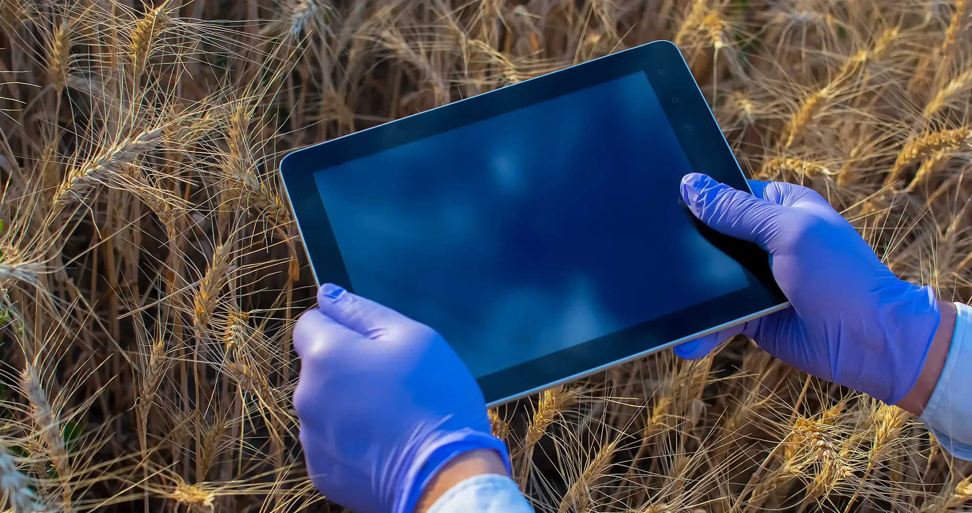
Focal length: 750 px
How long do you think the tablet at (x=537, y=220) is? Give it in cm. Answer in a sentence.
The actual length of the tablet at (x=537, y=220) is close to 28.8cm.
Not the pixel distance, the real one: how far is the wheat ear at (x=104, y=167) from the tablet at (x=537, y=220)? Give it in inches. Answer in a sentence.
Measured point to point, the wheat ear at (x=104, y=167) and the tablet at (x=537, y=220) are 10.0in apart.
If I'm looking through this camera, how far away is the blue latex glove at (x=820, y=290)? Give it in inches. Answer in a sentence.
Measured from the camera, the blue latex glove at (x=820, y=290) is 19.3in away.
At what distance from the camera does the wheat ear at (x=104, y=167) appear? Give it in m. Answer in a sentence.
In camera coordinates, the wheat ear at (x=104, y=167) has a depth of 0.434m.
